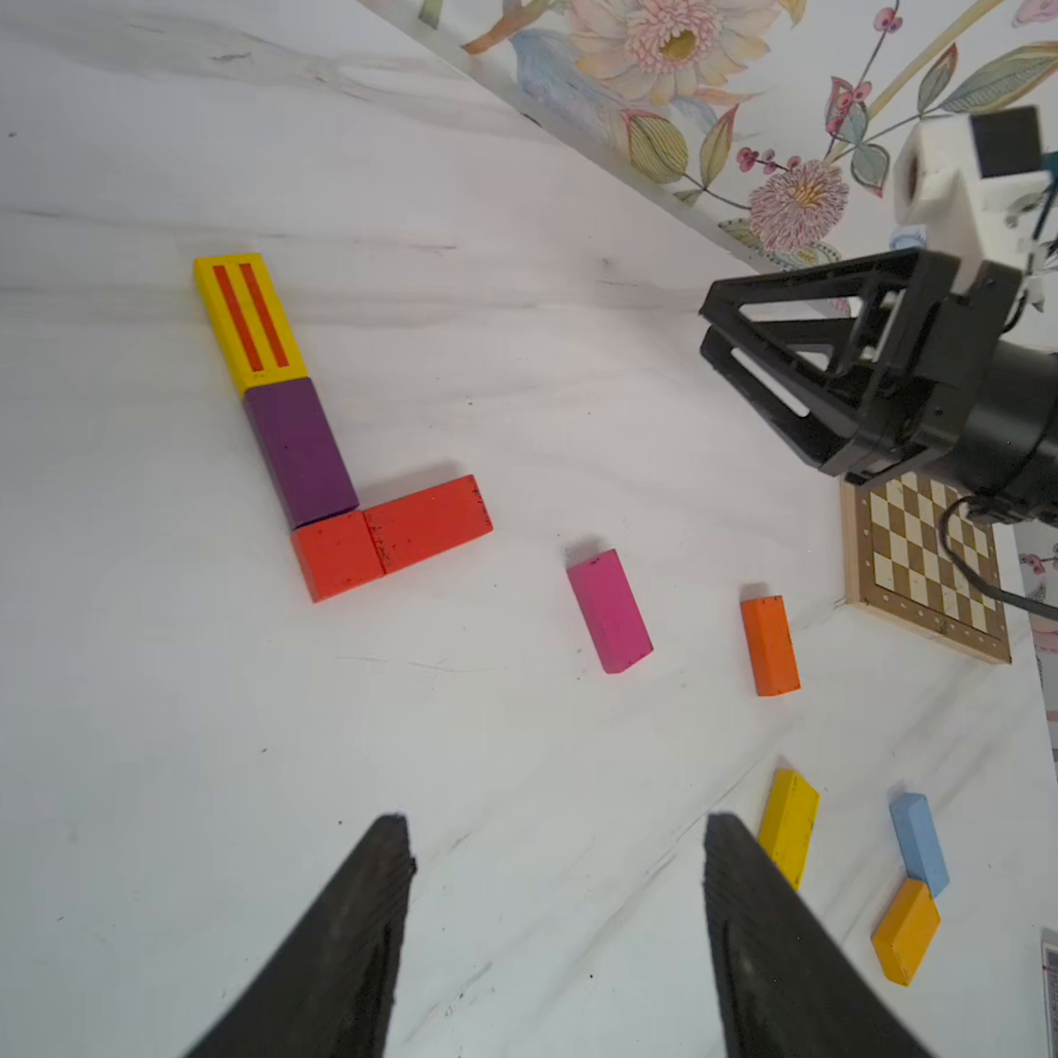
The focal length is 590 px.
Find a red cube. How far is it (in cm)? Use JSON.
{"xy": [336, 554], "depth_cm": 25.7}
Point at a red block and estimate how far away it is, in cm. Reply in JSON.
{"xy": [431, 523], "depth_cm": 28.5}
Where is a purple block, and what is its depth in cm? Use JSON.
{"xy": [299, 452], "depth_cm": 26.0}
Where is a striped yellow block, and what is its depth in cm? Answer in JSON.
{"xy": [250, 320], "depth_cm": 26.1}
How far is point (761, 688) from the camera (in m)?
0.40
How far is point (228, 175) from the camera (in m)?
0.28
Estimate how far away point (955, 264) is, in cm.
20.2
